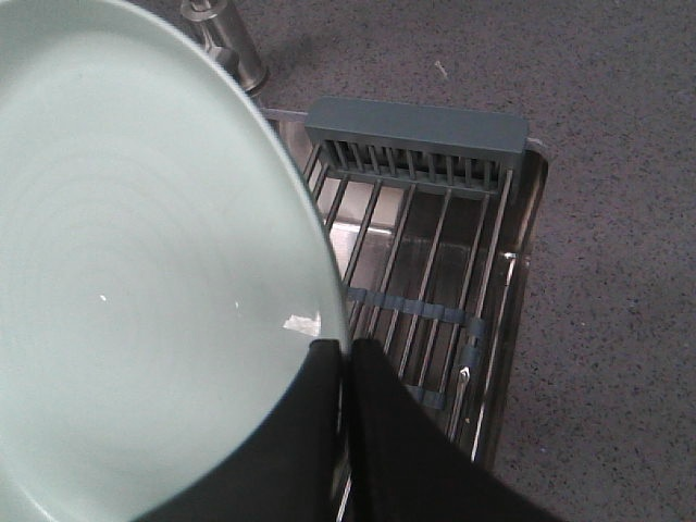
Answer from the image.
The segment joining the plate at x=143, y=273 and the rack at x=430, y=262 has a length of 0.299 m.
From the lens, the rack at x=430, y=262 is about 0.439 m away.
The picture puts the plate at x=143, y=273 at a depth of 0.171 m.
The picture puts the spot at pixel x=308, y=204 at a depth of 0.135 m.
A string stretched from the spot at pixel x=226, y=76 to the spot at pixel x=243, y=197 would measure 0.034 m.
